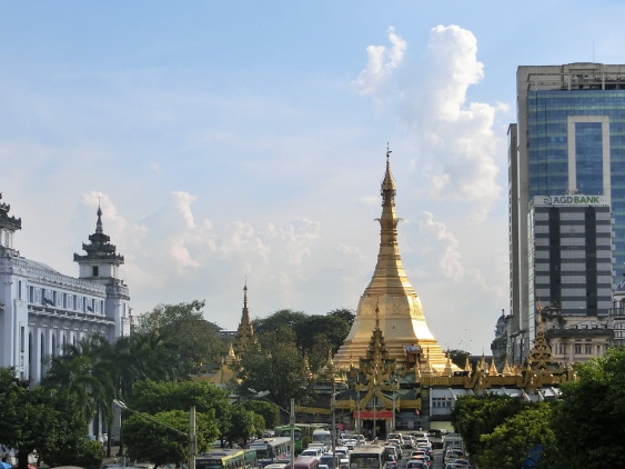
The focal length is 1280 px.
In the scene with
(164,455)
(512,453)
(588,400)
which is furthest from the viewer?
(164,455)

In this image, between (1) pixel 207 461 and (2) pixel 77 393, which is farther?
(2) pixel 77 393

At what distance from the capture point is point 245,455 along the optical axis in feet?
235

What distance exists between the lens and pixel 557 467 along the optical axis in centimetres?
4134

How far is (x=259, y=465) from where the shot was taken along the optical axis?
7774 cm

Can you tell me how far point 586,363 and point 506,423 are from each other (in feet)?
58.5

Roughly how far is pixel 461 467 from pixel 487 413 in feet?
12.9

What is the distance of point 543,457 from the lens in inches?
1901

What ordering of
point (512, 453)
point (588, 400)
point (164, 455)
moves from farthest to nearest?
point (164, 455) > point (512, 453) > point (588, 400)

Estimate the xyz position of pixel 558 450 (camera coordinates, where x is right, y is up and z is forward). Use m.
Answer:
(7.63, -6.69, 39.57)

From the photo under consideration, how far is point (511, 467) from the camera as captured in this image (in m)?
54.3

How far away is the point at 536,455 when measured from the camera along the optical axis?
51966 millimetres

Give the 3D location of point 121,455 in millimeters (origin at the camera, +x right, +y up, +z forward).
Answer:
(-11883, -13718, 80040)

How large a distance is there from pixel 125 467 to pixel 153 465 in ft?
20.1

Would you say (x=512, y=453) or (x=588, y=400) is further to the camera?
(x=512, y=453)

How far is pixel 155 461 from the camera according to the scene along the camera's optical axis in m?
65.8

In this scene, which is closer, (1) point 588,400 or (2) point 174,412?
(1) point 588,400

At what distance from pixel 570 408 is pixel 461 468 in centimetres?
3073

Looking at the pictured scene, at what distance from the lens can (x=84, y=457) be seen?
206ft

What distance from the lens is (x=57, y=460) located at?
6256cm

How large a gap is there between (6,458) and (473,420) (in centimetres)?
2714

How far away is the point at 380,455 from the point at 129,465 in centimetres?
1401

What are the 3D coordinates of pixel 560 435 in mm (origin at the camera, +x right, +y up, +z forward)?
(7517, -6085, 38793)
